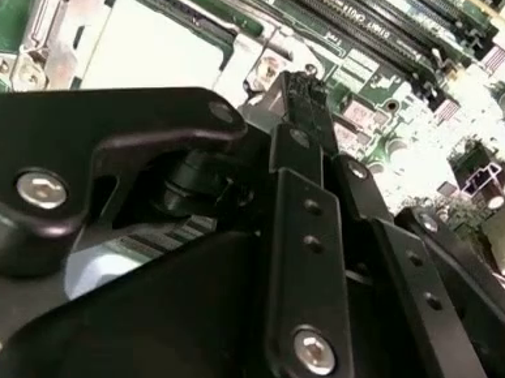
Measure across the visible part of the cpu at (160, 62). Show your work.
True span ≈ 3.9 cm
Edge pixels: (100, 39), (212, 82)
Span in pixels = √((212 - 100)² + (82 - 39)²) = 120 px
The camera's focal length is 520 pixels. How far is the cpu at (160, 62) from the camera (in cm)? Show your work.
Distance from the camera = focal length · true span / span in pixels = 520 · 3.9 / 120 = 16.9 cm
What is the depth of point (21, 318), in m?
0.07
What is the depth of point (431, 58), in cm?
16.9
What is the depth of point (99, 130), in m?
0.09
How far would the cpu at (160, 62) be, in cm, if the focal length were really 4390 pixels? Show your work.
Distance from the camera = focal length · true span / span in pixels = 4390 · 3.9 / 120 = 142.7 cm
